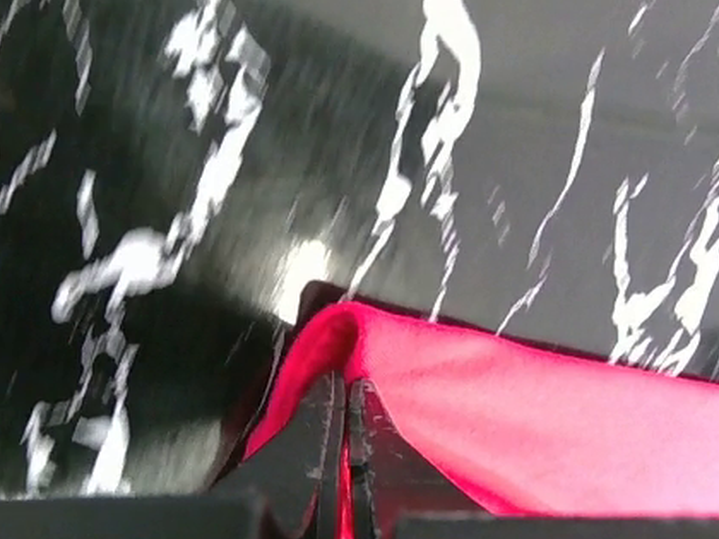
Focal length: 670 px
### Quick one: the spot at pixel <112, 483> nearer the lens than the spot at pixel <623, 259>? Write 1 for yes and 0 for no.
1

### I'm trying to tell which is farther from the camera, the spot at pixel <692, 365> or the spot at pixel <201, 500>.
spot at pixel <692, 365>

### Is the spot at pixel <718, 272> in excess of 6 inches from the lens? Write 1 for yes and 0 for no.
1

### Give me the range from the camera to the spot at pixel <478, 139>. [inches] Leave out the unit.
6.2

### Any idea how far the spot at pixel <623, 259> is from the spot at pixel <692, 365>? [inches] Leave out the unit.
2.9

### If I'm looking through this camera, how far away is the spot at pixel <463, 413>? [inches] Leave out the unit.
7.0

